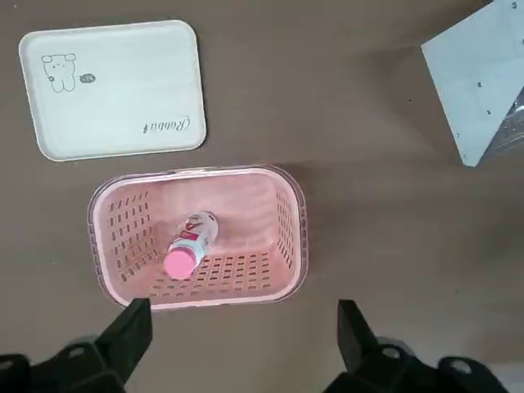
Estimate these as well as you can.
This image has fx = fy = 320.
> Does the cap appear on the right-hand side relative to the gripper?
no
> Compute the depth of the pink basket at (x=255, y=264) in camera coordinates. I need it in mm.
563
> how much further forward from the jaw tips to the cap
I need it in mm.
249
> Does the direction the gripper faces take it within 45 millimeters of the pink basket?
no
